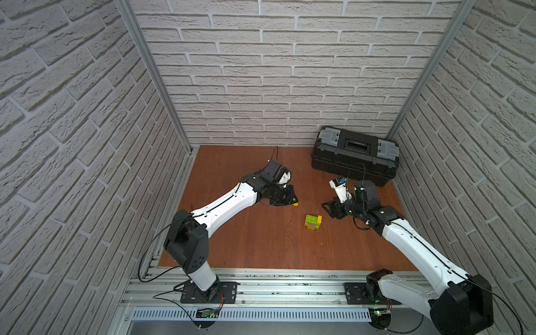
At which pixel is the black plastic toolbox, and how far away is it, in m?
(335, 150), 0.998 m
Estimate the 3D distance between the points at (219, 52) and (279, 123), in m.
0.449
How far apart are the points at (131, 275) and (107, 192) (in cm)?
35.9
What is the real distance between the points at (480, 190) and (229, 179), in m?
1.018
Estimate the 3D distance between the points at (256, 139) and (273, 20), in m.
0.604
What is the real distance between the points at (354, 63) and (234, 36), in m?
0.517
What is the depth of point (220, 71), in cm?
90.3
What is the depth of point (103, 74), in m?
0.634
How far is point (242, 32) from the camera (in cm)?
78.3
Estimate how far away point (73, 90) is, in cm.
53.9
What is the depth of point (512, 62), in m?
0.570
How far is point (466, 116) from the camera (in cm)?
71.1
